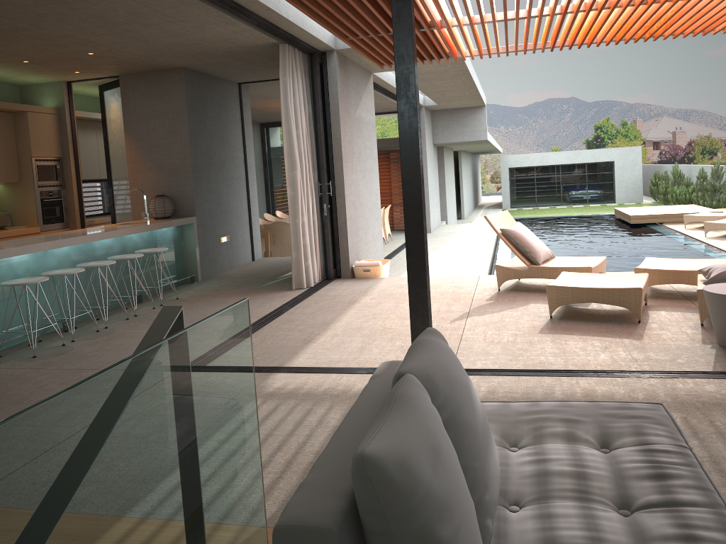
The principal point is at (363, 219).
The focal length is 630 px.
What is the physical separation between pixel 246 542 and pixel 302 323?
13.1 ft

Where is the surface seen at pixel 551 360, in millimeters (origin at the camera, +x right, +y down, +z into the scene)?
(1304, 977, 4324)

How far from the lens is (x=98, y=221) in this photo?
9.81 meters

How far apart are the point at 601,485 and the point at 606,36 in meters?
7.14

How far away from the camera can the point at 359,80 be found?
363 inches

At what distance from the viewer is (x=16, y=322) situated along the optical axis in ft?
18.8

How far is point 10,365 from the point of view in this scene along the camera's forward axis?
5.02 m

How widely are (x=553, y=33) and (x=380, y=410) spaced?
7.04 m

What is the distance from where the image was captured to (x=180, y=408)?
160cm

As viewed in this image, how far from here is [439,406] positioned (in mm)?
1574

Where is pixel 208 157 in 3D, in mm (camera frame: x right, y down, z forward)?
(-2247, -902, 9129)

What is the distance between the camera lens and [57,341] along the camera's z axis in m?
5.72

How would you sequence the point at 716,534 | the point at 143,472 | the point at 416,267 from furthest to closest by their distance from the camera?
1. the point at 416,267
2. the point at 716,534
3. the point at 143,472

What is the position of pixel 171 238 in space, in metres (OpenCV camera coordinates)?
(-2.55, 0.25, 8.37)

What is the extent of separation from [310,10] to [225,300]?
3424mm

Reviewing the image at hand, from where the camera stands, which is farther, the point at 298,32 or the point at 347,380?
the point at 298,32

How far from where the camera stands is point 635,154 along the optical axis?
3086 centimetres

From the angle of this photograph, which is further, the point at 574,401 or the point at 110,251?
the point at 110,251

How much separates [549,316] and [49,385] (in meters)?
4.04

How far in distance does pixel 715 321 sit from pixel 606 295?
96 centimetres

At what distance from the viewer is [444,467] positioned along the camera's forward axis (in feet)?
4.04

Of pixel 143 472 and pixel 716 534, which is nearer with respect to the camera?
pixel 143 472

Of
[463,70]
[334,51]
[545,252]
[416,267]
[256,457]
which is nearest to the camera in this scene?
[256,457]
